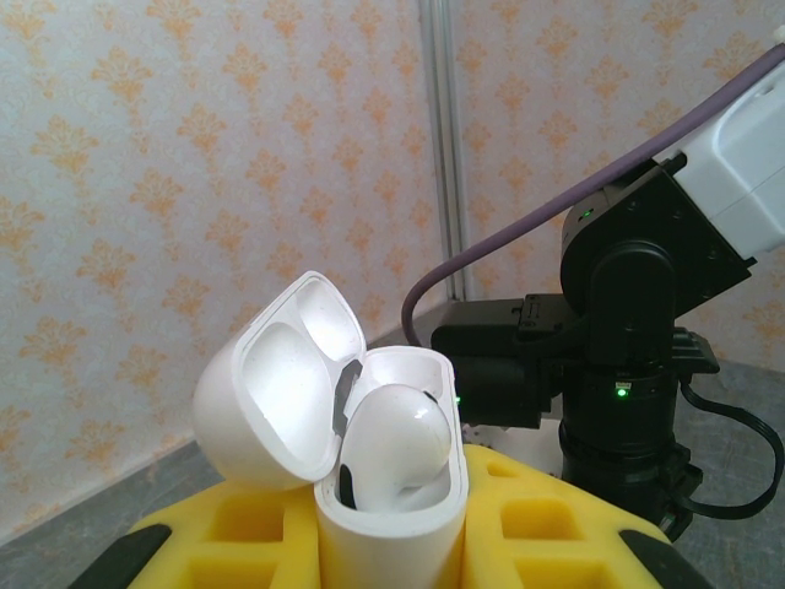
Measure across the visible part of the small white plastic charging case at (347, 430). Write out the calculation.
Real span ≈ 4.1 cm
Edge pixels: (247, 325), (459, 549)
Span in pixels = √((459 − 247)² + (549 − 325)²) = 308 px
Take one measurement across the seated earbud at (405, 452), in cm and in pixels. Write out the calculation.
Real span ≈ 1.5 cm
Edge pixels: (344, 440), (446, 460)
Span in pixels = √((446 − 344)² + (460 − 440)²) = 104 px
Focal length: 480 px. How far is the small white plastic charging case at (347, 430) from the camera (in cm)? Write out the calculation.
Distance = focal length × real span / span in pixels = 480 × 4.1 / 308 = 6.4 cm
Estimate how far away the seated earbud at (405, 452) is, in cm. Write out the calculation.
Distance = focal length × real span / span in pixels = 480 × 1.5 / 104 = 6.9 cm
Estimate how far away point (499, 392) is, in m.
0.256
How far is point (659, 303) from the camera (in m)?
0.197
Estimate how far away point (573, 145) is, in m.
0.698
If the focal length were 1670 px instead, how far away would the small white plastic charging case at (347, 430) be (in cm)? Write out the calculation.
Distance = focal length × real span / span in pixels = 1670 × 4.1 / 308 = 22.2 cm
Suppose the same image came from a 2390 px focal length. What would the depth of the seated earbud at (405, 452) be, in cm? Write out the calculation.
Distance = focal length × real span / span in pixels = 2390 × 1.5 / 104 = 34.5 cm
